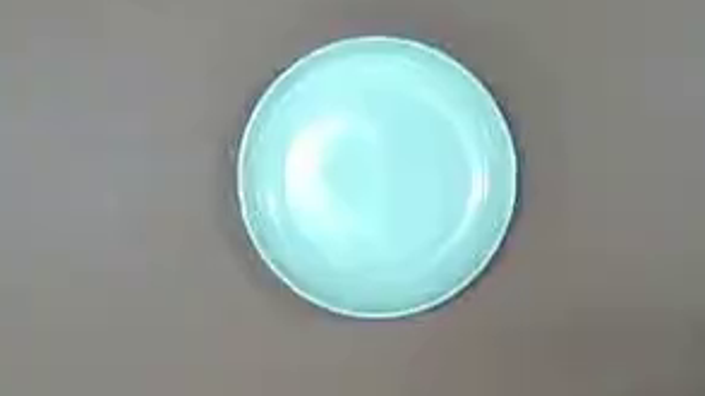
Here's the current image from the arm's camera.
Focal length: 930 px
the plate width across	20.3 cm
